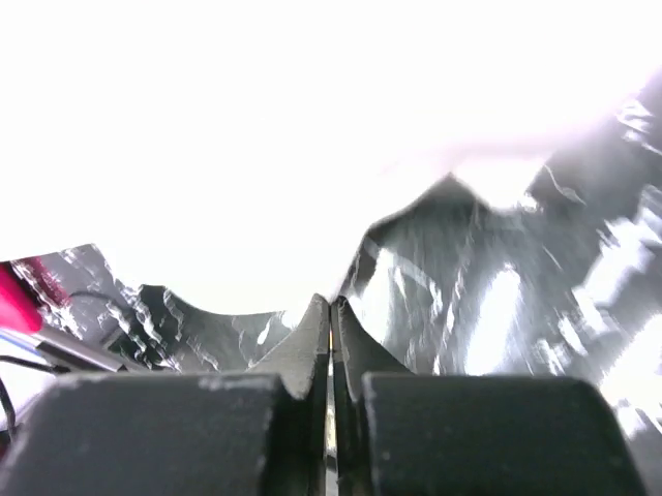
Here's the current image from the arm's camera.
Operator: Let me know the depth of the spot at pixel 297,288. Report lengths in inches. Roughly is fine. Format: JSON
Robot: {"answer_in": 7}
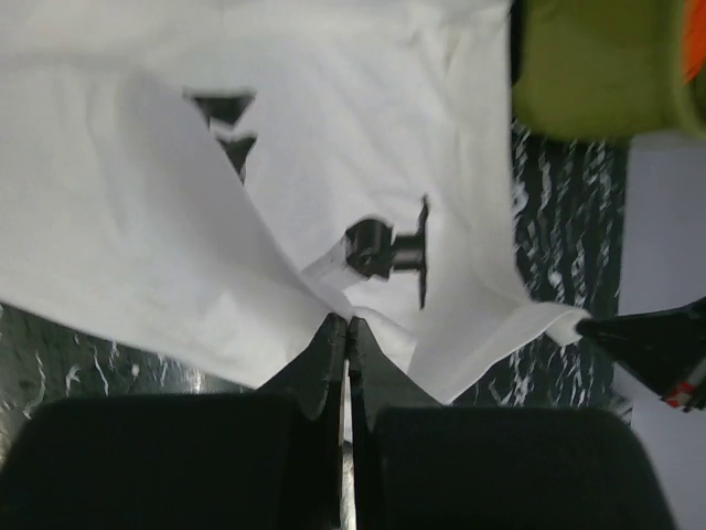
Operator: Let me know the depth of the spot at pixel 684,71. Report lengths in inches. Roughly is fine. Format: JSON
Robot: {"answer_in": 13}
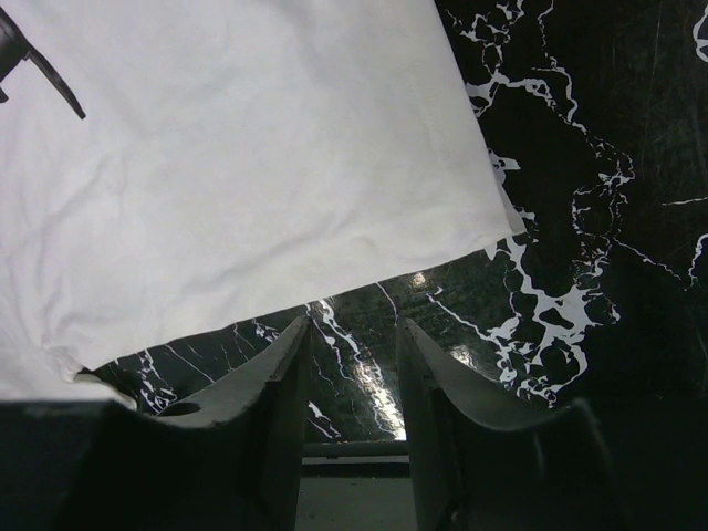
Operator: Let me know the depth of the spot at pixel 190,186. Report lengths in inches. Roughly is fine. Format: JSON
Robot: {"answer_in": 10}
